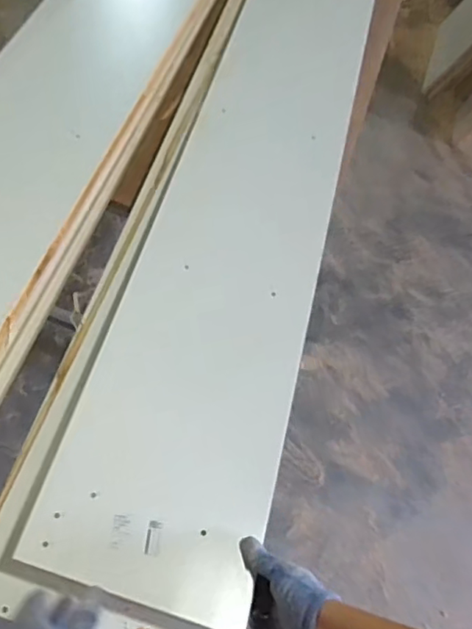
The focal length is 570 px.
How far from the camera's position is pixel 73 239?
0.774 meters

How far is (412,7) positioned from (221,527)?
2.159 m

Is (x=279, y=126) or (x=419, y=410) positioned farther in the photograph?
(x=419, y=410)

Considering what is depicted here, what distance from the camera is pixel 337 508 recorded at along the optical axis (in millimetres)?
1333

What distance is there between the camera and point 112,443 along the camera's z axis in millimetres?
617

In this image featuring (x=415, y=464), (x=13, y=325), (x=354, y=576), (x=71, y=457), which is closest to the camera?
(x=71, y=457)

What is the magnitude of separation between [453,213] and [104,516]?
149.5 centimetres

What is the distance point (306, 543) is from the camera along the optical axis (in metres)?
1.287

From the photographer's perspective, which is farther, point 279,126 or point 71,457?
point 279,126

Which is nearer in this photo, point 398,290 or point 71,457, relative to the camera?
point 71,457

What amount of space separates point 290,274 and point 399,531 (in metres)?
0.815

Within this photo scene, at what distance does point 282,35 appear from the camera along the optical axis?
3.637 ft

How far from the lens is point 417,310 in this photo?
160.4 cm

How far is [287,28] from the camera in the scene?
3.679 feet

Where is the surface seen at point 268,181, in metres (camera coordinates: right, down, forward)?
(0.041, -0.192, 0.886)

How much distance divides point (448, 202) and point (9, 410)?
1.361m

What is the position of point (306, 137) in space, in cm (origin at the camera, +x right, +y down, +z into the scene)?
(10.1, -26.6, 93.8)

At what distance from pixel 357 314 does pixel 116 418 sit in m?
1.050

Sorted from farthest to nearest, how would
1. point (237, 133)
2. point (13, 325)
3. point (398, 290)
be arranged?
point (398, 290)
point (237, 133)
point (13, 325)

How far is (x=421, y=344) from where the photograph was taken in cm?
155.0

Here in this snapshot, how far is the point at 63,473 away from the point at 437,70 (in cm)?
189.0

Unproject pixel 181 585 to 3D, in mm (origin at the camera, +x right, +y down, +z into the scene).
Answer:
(-55, 275, 547)

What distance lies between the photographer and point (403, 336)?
5.125 ft
